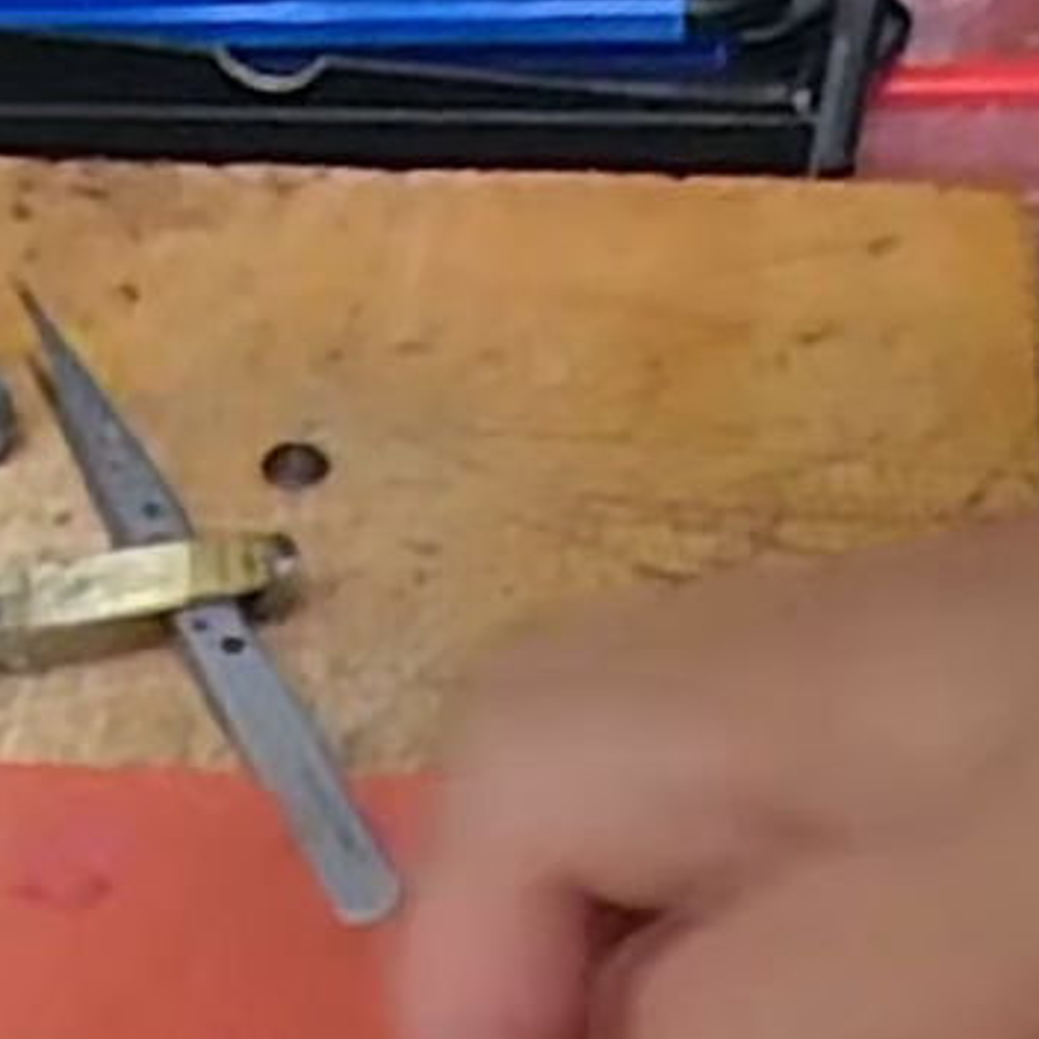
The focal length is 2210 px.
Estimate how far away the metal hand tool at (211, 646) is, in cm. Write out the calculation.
Edges: (24, 304), (386, 917)
True size across the line of sight ≈ 10.5 cm
Size in pixels = √((386 - 24)² + (917 - 304)²) = 712 px
Depth = focal length · true size / size in pixels = 2210 · 10.5 / 712 = 32.6 cm
